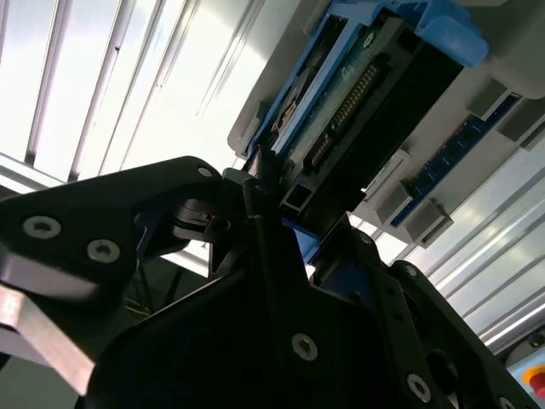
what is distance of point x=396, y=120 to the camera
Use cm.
approximately 10.3 centimeters
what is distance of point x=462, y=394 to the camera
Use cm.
approximately 8.3 centimeters
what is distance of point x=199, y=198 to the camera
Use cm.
approximately 10.3 centimeters
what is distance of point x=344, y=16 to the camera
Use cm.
approximately 14.4 centimeters
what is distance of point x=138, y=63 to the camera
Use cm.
approximately 26.3 centimeters
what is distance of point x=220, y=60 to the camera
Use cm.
approximately 25.9 centimeters
